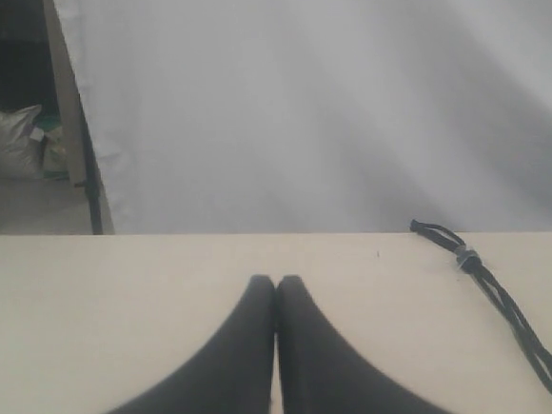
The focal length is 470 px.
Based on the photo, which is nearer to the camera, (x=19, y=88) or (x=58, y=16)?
(x=58, y=16)

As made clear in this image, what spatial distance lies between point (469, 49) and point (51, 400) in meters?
0.889

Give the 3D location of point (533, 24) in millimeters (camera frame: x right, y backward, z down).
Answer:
(491, -888, -349)

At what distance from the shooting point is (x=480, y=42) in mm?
901

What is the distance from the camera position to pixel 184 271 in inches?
24.04

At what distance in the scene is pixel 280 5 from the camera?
0.867 m

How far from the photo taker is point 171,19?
873 mm

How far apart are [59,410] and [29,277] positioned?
0.254 metres

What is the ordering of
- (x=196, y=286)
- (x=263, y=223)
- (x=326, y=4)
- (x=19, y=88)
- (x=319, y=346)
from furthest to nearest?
1. (x=19, y=88)
2. (x=263, y=223)
3. (x=326, y=4)
4. (x=196, y=286)
5. (x=319, y=346)

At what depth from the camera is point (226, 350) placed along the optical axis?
7.9 cm

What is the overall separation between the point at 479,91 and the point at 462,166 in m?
0.155

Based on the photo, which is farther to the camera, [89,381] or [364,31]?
[364,31]

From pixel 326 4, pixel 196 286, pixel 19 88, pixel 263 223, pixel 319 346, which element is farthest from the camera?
pixel 19 88

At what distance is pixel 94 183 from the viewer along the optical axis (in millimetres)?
988

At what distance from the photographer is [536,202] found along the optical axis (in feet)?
3.354

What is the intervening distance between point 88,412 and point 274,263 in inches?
12.04

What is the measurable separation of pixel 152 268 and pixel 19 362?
0.201 metres

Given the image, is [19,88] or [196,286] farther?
[19,88]

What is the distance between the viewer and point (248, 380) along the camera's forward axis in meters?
0.069

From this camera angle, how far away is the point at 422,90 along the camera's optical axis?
935mm

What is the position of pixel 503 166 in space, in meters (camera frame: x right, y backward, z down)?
(0.483, -0.993, -0.087)

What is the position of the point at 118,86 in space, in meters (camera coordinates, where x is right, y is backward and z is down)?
(-0.311, -0.926, -0.239)

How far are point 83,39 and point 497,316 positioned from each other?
84.1 cm
